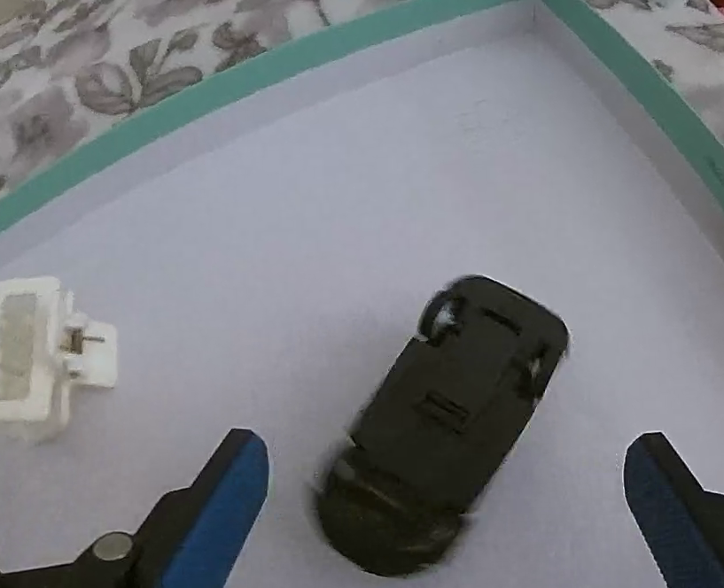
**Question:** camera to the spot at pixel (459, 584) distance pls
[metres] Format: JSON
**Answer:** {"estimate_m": 0.123}

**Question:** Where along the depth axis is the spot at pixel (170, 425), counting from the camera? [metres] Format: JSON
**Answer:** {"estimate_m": 0.158}

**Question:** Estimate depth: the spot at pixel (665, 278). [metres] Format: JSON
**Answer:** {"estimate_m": 0.144}

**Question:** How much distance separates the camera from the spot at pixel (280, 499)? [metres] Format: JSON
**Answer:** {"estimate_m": 0.142}

